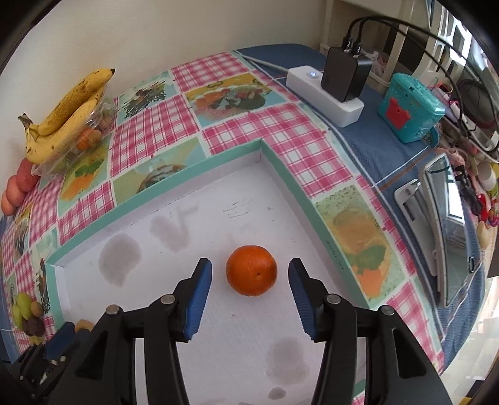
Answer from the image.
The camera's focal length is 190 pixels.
1. What's the minimum gripper opening that fits around the orange at pixel 252,267?
A. 8.4 centimeters
B. 5.3 centimeters
C. 3.4 centimeters
C.
2. Out of the orange at pixel 252,267 and the white power strip, which is closer in?
A. the white power strip
B. the orange
B.
